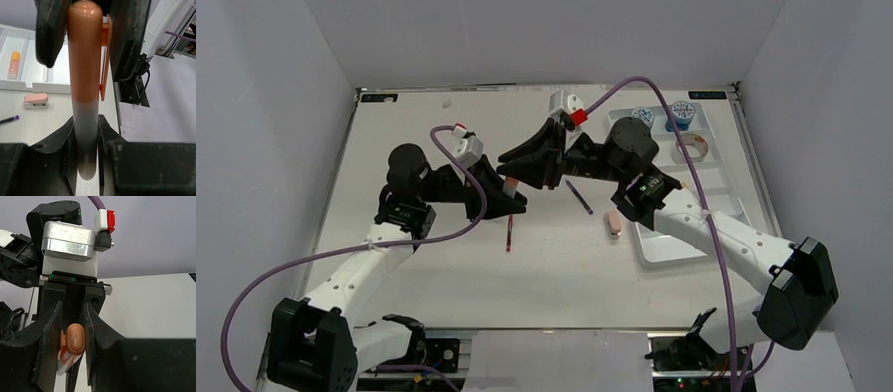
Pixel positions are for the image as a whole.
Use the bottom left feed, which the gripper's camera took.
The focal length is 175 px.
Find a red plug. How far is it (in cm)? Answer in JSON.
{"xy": [109, 219], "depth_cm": 14.9}
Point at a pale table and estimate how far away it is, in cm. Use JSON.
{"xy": [161, 307], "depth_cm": 57.8}
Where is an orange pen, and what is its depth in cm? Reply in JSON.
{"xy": [74, 340], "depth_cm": 11.8}
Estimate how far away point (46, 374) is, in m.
0.08
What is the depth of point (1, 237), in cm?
26.0
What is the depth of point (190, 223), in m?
0.66
